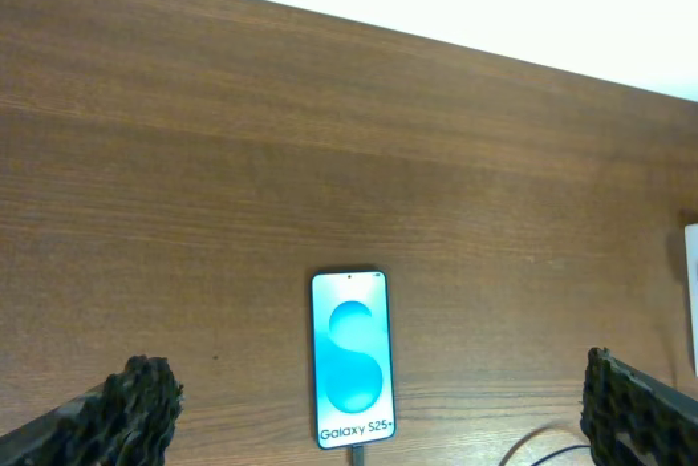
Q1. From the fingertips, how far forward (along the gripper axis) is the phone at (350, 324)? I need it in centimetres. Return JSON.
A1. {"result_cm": 25.5}

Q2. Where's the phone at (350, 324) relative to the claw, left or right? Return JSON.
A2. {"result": "left"}

